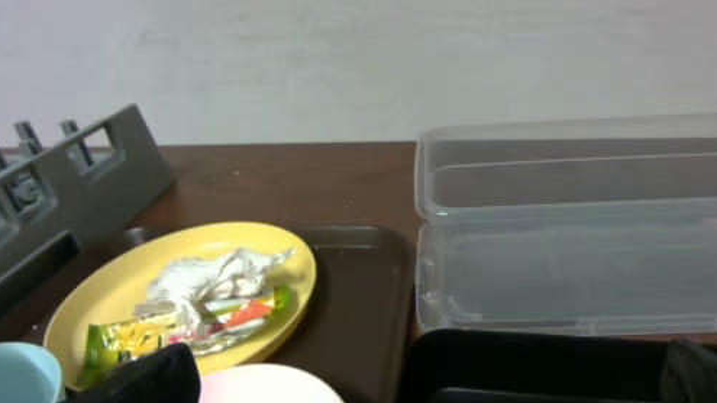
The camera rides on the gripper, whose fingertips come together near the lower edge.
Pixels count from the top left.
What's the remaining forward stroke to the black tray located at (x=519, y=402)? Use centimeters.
roughly 13.2 cm
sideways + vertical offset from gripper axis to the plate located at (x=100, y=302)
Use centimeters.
left 24.8 cm; down 14.2 cm
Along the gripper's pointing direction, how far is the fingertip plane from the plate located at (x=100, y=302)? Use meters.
roughly 0.225 m
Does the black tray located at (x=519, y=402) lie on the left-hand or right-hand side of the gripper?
right
